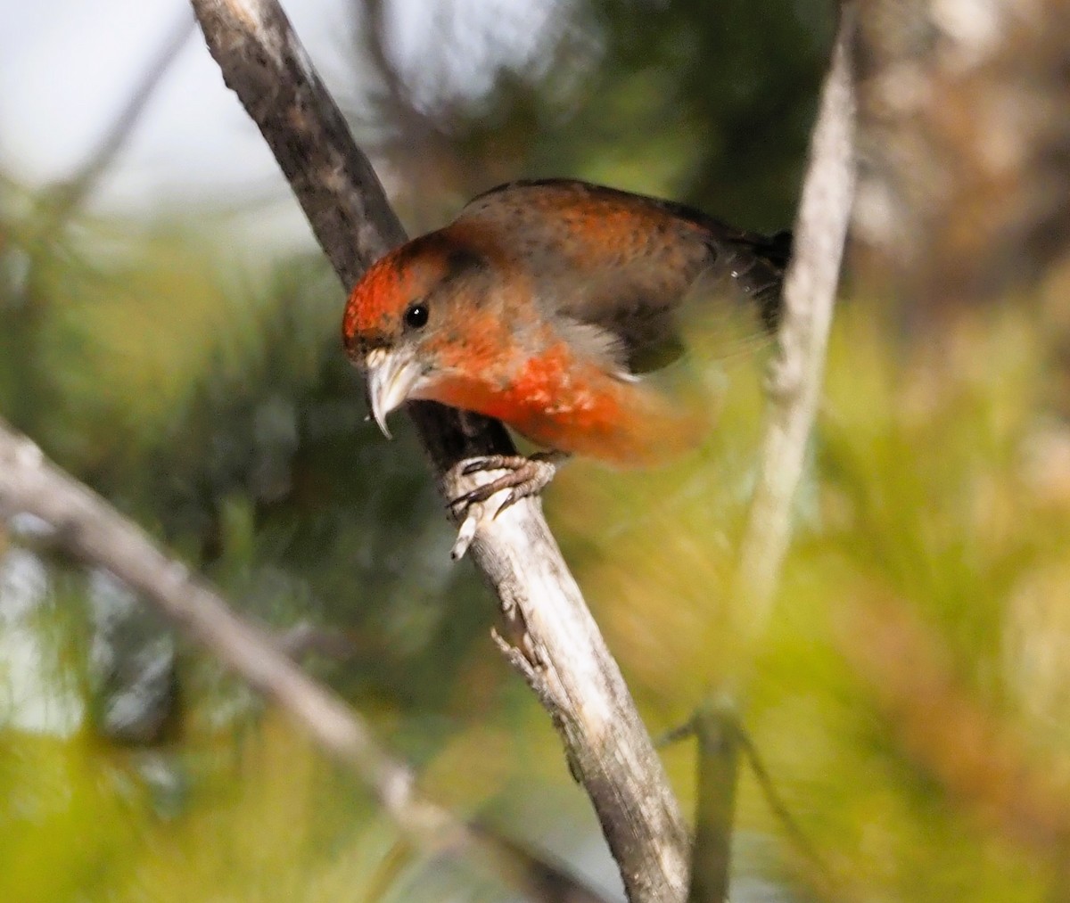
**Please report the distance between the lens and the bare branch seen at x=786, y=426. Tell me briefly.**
Its depth is about 34.1 cm.

